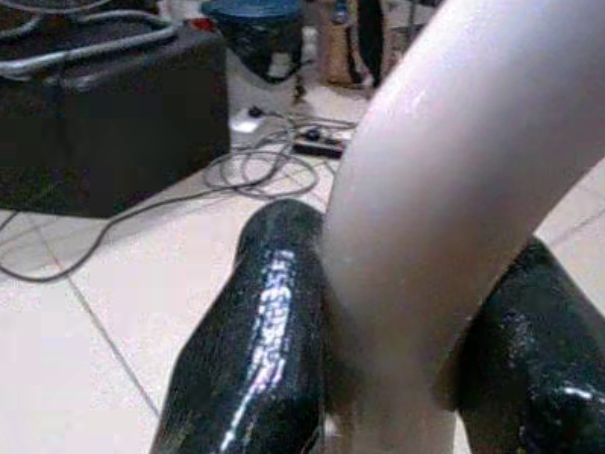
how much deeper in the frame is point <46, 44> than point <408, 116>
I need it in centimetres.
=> 106.3 cm
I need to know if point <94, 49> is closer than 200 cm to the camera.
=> yes
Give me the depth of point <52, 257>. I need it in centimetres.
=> 108.5 cm
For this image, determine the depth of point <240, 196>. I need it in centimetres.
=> 123.4 cm
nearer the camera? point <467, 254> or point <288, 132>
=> point <467, 254>
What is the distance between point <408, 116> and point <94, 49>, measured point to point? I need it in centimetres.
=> 113.9 cm
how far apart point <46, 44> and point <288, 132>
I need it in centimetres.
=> 55.0 cm
